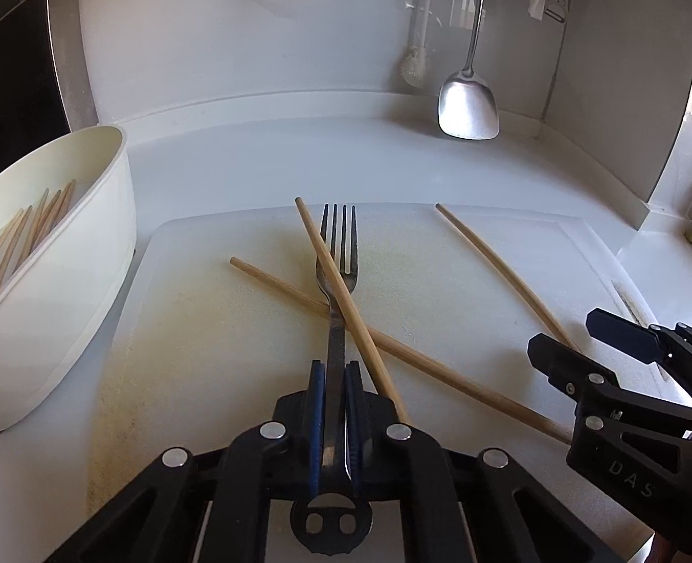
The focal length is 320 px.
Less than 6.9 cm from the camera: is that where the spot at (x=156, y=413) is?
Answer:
no
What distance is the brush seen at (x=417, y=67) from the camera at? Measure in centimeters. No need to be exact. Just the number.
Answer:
35
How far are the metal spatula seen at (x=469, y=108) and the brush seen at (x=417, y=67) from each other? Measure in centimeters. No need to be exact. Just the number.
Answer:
10
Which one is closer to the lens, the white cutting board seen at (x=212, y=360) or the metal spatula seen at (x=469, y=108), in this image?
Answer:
white cutting board
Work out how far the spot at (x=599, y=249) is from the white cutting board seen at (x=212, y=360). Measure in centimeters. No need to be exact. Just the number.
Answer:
32
